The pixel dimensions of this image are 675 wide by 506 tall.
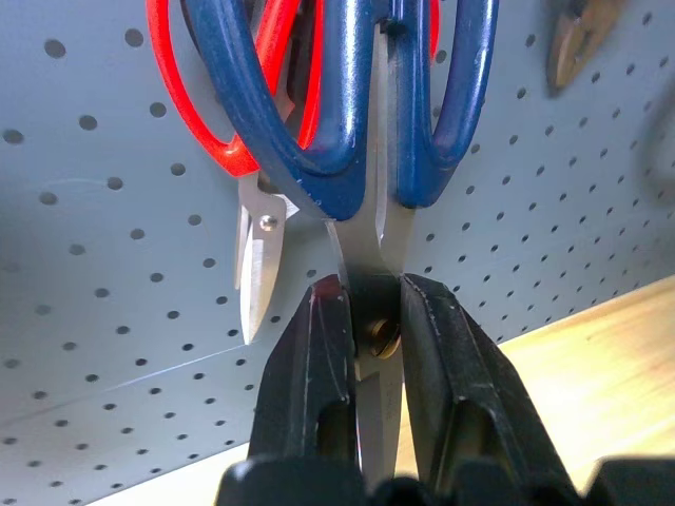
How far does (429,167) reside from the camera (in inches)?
3.61

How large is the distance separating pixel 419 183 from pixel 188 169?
0.12m

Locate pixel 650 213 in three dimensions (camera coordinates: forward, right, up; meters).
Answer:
(0.312, 0.237, 0.032)

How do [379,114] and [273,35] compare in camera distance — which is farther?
[273,35]

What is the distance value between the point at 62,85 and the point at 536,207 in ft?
0.83

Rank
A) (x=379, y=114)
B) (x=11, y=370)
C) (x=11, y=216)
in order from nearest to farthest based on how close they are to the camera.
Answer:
(x=379, y=114), (x=11, y=216), (x=11, y=370)

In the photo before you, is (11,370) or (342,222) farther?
(11,370)

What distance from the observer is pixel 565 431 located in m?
0.28

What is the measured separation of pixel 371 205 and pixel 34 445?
0.26 m

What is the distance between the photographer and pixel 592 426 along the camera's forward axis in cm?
27.7

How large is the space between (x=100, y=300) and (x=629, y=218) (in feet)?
1.15

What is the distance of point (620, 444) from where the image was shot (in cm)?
26.6

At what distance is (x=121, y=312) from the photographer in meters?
0.20

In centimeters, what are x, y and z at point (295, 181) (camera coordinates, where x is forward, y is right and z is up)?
(7.1, -0.7, 1.2)

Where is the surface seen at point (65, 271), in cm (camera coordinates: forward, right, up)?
(18.1, -11.9, -0.7)

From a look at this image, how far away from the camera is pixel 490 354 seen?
0.239 feet

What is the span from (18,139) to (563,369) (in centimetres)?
35.5

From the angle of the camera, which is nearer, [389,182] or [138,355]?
[389,182]

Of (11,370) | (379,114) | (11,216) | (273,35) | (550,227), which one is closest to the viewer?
(379,114)

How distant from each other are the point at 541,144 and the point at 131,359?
0.836 ft

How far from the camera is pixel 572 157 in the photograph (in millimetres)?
248

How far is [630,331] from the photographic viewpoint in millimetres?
335

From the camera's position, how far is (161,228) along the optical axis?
0.18 m
